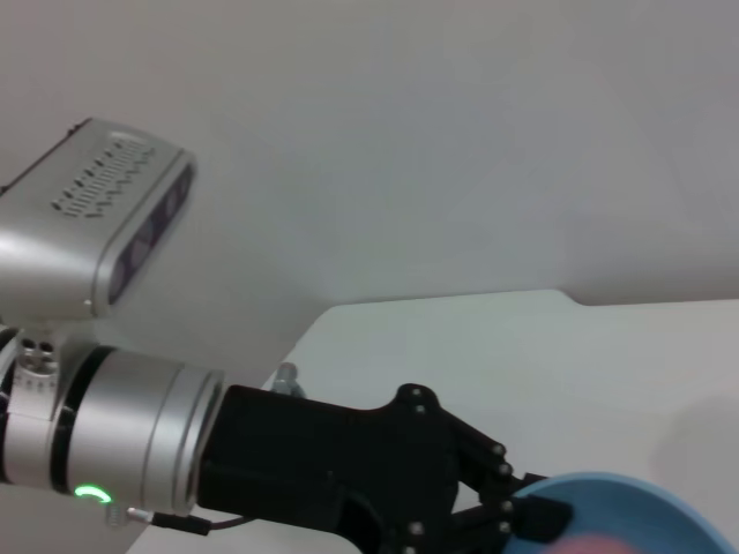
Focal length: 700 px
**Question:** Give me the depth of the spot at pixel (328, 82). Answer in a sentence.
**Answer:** Its depth is about 552 millimetres.

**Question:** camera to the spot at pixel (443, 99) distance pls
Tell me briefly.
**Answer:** About 506 millimetres.

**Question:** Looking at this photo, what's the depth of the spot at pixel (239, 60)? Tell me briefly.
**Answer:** 586 millimetres or so.

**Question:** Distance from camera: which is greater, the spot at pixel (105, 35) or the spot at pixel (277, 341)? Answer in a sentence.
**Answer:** The more distant is the spot at pixel (277, 341).

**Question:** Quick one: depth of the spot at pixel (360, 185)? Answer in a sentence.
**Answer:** I'd estimate 638 millimetres.

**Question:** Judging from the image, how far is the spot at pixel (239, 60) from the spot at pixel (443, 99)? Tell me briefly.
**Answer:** Roughly 189 millimetres.

